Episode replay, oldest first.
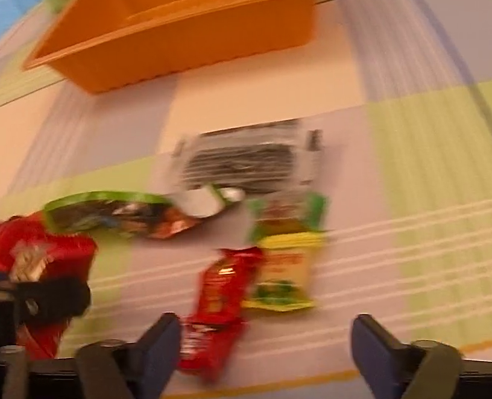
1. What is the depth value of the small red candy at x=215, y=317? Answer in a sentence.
The depth is 19.0cm.
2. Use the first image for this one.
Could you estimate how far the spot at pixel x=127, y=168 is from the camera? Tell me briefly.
Maybe 31.1cm.
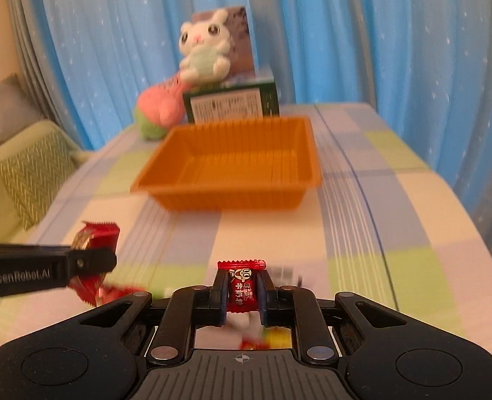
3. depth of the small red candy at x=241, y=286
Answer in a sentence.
I'd estimate 12.5cm.
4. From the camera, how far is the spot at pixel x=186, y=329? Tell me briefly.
6.6cm from the camera.
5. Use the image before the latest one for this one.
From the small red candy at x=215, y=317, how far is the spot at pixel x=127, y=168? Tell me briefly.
Just about 15.8cm.
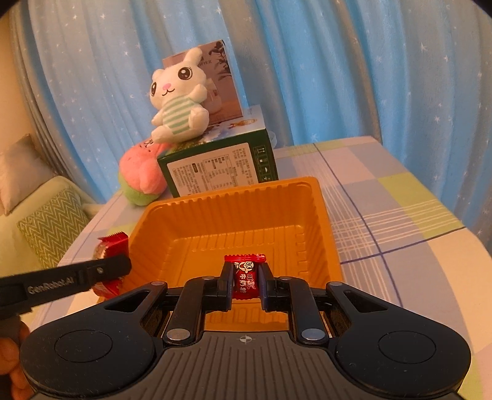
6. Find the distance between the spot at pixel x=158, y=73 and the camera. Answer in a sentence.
I'd estimate 39.5cm.
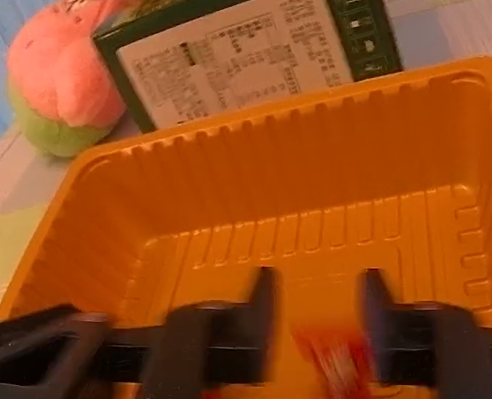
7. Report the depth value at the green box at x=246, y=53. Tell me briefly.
36.6cm from the camera.
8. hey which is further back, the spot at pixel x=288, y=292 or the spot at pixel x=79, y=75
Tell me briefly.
the spot at pixel x=79, y=75
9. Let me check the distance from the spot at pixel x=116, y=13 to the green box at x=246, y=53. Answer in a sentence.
I'd say 10.9cm.
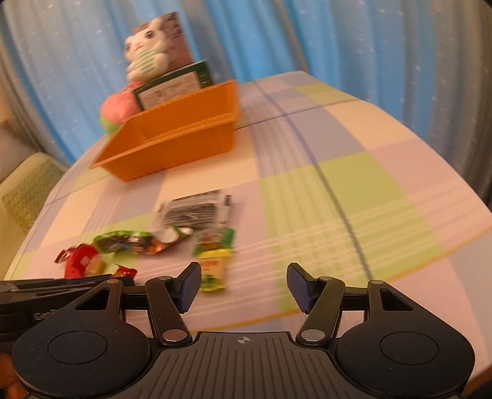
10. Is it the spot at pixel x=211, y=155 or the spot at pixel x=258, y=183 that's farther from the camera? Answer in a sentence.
The spot at pixel x=211, y=155 is the farther one.
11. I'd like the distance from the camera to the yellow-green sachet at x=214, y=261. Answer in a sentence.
The yellow-green sachet at x=214, y=261 sits about 19.6cm away.
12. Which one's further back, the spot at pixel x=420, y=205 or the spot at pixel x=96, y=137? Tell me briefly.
Looks like the spot at pixel x=96, y=137.
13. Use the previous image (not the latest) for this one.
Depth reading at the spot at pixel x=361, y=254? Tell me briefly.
Roughly 28.9cm.
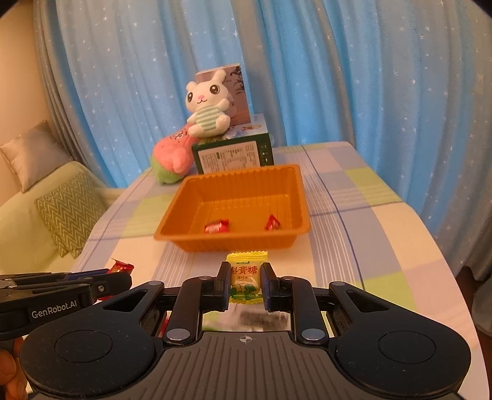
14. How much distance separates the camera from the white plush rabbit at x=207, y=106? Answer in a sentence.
It's 54.6cm away.
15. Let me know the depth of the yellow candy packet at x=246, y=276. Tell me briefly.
12.7cm or so.
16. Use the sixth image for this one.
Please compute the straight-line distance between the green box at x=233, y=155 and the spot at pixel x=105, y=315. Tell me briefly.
Looks like 54.8cm.
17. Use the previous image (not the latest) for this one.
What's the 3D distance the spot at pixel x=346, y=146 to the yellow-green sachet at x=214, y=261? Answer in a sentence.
That's roughly 22.8cm.
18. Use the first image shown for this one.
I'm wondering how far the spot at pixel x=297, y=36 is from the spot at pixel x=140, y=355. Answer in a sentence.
The distance is about 30.1cm.
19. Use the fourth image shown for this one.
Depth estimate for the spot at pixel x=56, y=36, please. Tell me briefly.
Estimated at 48.2cm.
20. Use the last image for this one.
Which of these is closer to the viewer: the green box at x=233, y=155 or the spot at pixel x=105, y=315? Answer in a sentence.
The spot at pixel x=105, y=315 is closer.
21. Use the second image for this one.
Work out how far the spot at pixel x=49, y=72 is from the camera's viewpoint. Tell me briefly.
105.1cm, roughly.
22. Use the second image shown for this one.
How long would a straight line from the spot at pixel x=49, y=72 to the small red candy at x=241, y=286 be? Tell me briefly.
Roughly 161.0cm.
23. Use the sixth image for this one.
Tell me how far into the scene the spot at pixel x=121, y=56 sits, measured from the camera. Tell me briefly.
About 80.9cm from the camera.
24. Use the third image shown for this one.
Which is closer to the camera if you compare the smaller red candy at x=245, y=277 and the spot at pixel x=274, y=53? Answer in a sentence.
The smaller red candy at x=245, y=277 sits closer.
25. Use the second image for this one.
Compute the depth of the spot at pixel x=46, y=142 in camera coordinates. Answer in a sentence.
The camera is 105.5cm from the spot at pixel x=46, y=142.
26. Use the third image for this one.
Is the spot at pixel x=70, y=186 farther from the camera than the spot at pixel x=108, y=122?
yes
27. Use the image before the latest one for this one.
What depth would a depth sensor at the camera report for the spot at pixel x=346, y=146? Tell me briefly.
Somewhere near 29.4cm.
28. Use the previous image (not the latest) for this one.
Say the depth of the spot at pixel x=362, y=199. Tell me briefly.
21.7cm, roughly.
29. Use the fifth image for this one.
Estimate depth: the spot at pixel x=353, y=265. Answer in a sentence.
Its depth is about 16.9cm.
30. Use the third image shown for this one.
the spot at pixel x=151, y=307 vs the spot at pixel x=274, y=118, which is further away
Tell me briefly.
The spot at pixel x=274, y=118, I'd say.
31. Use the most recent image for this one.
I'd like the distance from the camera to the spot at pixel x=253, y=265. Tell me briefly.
13.3cm or so.
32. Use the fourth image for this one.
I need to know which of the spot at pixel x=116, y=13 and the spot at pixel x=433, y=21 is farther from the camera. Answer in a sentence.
The more distant is the spot at pixel x=433, y=21.
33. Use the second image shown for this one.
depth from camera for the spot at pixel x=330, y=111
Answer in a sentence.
The camera is 67.6cm from the spot at pixel x=330, y=111.
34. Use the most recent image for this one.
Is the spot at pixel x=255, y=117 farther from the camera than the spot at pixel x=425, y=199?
no
